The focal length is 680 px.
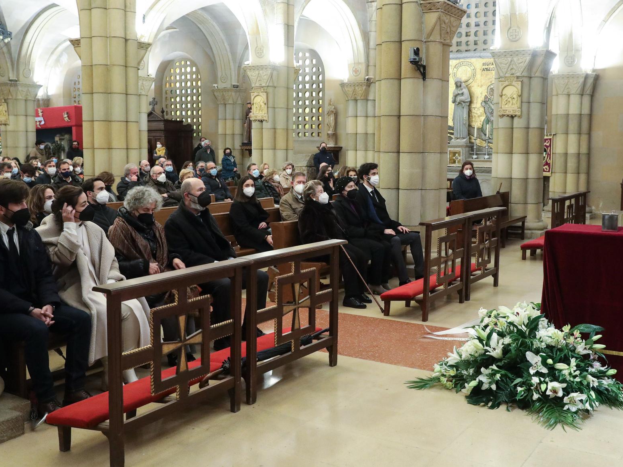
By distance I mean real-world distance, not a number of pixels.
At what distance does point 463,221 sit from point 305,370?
2.72 m

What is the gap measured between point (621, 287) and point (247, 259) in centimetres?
244

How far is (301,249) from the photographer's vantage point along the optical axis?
4.52 m

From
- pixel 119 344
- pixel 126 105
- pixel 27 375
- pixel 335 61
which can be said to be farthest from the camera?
pixel 335 61

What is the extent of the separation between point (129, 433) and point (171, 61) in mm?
22731

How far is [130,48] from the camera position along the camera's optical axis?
11.5 metres

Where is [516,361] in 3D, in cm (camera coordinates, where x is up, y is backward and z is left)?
(-79, -416, -127)

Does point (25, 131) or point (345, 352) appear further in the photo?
point (25, 131)

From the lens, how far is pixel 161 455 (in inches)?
137

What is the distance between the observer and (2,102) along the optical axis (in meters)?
23.1

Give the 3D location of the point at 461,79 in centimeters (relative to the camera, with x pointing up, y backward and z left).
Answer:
(459, -2015, -446)

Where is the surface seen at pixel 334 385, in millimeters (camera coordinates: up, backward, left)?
(-1003, -4494, -154)

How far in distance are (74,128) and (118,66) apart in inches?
396

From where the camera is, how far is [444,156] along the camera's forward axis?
816cm

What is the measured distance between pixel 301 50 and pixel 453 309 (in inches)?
712

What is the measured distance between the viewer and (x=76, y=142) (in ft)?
59.3

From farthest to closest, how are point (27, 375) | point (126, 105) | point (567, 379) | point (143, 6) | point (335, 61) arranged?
1. point (335, 61)
2. point (143, 6)
3. point (126, 105)
4. point (27, 375)
5. point (567, 379)

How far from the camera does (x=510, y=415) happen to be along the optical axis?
396 cm

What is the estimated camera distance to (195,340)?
12.3 feet

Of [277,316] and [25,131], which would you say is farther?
[25,131]

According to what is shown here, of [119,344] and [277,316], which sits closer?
[119,344]

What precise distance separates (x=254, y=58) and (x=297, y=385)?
1246cm

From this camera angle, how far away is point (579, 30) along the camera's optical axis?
15.3 meters
